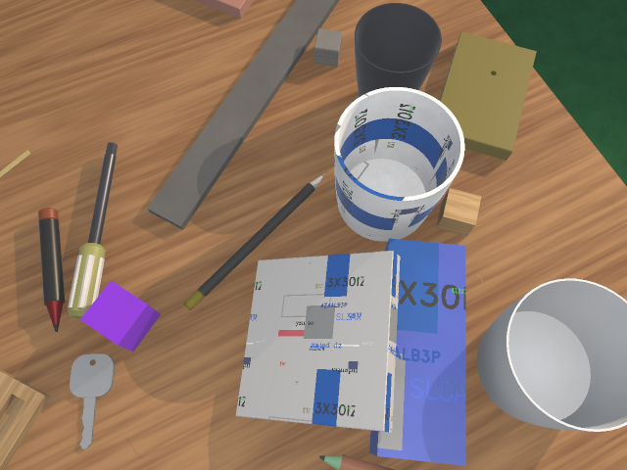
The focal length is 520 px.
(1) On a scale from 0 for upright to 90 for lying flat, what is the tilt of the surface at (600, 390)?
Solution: 6 degrees.
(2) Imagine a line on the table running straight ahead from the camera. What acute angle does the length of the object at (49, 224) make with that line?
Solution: 13 degrees.
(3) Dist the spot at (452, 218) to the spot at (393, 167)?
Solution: 64 mm.
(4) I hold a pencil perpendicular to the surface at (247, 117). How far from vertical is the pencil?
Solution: 1 degree.
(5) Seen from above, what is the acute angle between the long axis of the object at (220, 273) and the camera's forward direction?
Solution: 43 degrees.
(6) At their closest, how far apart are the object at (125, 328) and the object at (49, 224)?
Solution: 25 mm.
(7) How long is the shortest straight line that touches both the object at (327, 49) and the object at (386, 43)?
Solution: 28 mm.
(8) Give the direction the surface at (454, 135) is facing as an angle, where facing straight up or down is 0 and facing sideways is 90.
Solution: 87 degrees.
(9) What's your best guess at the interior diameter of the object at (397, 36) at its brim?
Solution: 57 mm.
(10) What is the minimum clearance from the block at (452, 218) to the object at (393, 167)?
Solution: 7 mm.
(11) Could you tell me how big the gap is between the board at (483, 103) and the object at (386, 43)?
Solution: 20 mm.
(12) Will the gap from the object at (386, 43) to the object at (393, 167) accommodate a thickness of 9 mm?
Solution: Yes.
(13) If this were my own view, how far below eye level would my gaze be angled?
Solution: 70 degrees.
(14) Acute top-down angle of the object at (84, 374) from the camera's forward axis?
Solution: 2 degrees.
